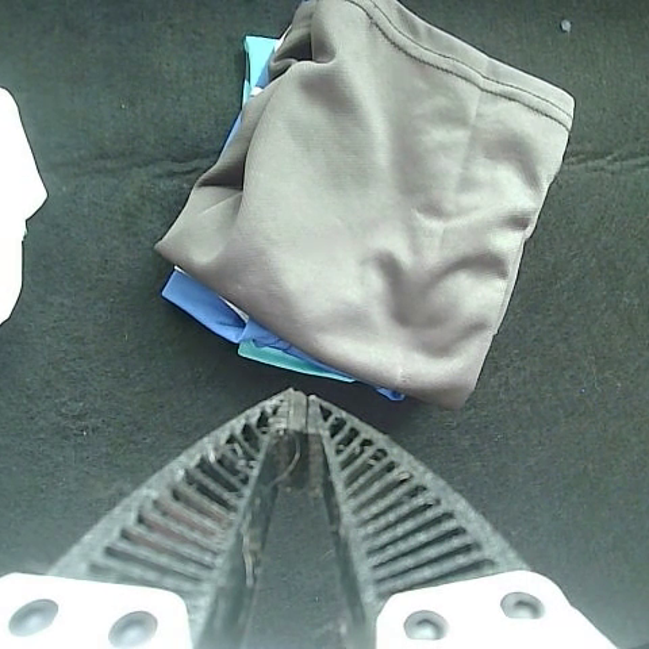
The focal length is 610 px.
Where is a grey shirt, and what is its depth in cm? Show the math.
Position in the image: (379, 230)
Endpoints: (298, 346), (462, 42)
Apparent size = sqrt((462 - 298)**2 + (346 - 42)**2) = 345 px
Physical size ~ 17.1 cm
Depth = focal length * physical size / apparent size = 610 * 17.1 / 345 = 30.2 cm
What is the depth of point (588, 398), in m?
0.388
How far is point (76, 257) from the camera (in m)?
0.302
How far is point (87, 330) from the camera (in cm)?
29.9
